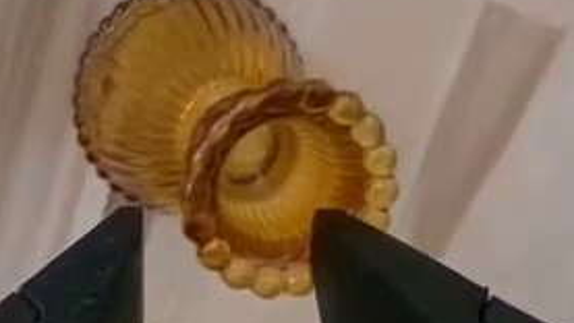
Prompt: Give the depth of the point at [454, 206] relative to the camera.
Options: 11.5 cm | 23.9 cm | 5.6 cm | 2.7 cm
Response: 23.9 cm

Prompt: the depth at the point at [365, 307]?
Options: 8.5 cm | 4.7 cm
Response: 8.5 cm

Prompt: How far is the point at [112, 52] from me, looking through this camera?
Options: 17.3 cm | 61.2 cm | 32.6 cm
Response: 17.3 cm

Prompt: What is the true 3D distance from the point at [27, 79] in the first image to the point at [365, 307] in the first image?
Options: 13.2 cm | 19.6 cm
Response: 13.2 cm

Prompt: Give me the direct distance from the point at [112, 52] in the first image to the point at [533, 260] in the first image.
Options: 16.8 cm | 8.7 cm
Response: 16.8 cm

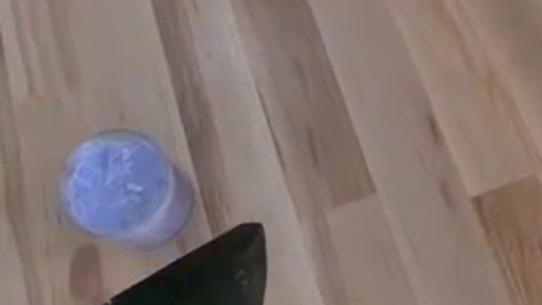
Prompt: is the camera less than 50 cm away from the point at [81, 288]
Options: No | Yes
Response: Yes

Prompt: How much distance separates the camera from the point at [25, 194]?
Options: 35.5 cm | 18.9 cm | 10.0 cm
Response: 35.5 cm

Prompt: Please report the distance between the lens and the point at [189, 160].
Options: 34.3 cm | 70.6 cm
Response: 34.3 cm

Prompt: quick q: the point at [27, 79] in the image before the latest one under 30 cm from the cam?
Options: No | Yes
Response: Yes

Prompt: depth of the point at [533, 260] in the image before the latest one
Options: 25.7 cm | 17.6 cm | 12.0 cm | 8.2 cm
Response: 25.7 cm

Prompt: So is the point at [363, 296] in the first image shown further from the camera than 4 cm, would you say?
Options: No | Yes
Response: Yes

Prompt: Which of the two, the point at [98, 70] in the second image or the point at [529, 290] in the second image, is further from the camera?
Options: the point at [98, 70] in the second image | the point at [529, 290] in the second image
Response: the point at [98, 70] in the second image

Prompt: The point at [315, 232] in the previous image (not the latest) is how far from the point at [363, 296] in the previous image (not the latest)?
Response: 2.0 cm.

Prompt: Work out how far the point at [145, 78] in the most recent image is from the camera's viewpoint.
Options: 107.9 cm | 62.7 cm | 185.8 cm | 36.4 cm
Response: 36.4 cm

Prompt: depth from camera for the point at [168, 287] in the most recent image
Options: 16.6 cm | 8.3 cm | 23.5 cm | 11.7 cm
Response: 8.3 cm

